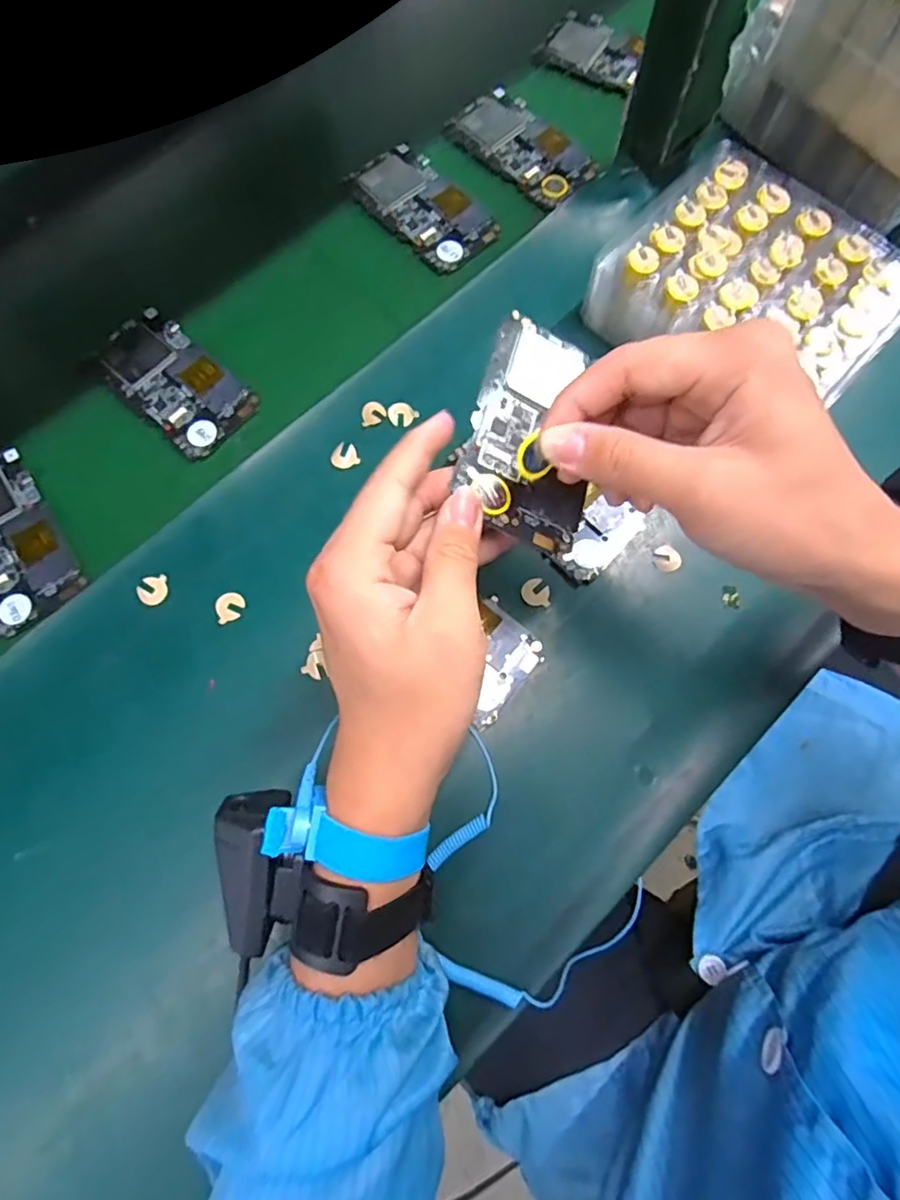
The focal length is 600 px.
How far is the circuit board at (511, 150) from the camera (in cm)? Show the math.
Edge pixels: (467, 105), (579, 188)
Physical span ≈ 11.4 cm
Span in the image = √((579 - 467)² + (188 - 105)²) = 139 px
Distance from the camera = focal length × physical span / span in the image = 600 × 11.4 / 139 = 49.2 cm
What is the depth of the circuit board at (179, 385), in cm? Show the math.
Edge pixels: (118, 329), (233, 433)
Physical span ≈ 11.1 cm
Span in the image = √((233 - 118)² + (433 - 329)²) = 155 px
Distance from the camera = focal length × physical span / span in the image = 600 × 11.1 / 155 = 43.0 cm
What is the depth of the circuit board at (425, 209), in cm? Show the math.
Edge pixels: (370, 161), (476, 255)
Physical span ≈ 11.1 cm
Span in the image = √((476 - 370)² + (255 - 161)²) = 142 px
Distance from the camera = focal length × physical span / span in the image = 600 × 11.1 / 142 = 46.9 cm
